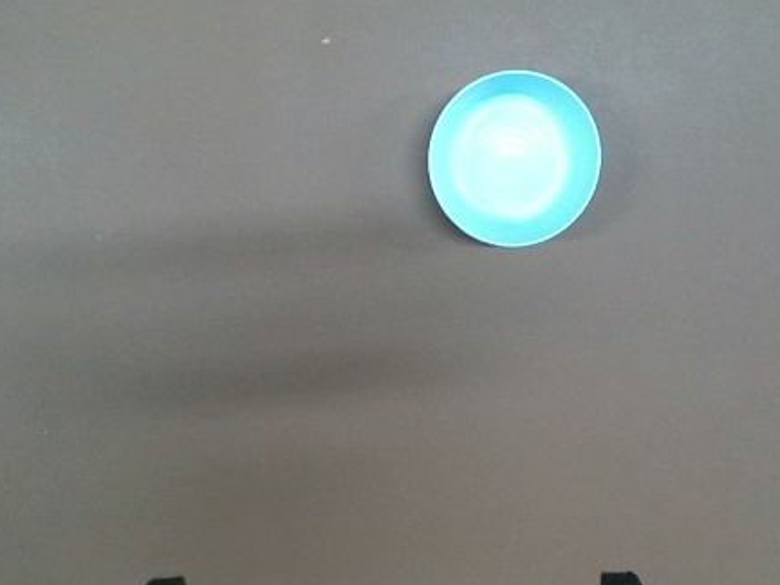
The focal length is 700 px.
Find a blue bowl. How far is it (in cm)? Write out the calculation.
Position in the image: (513, 157)
Endpoints: (427, 158), (602, 158)
Size in the image = 602 - 427 = 175 px
Actual size ~ 12.6 cm
Depth = focal length * actual size / size in the image = 700 * 12.6 / 175 = 50.4 cm
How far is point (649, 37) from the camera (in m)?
0.504
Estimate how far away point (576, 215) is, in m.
0.509
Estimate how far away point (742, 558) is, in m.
0.607
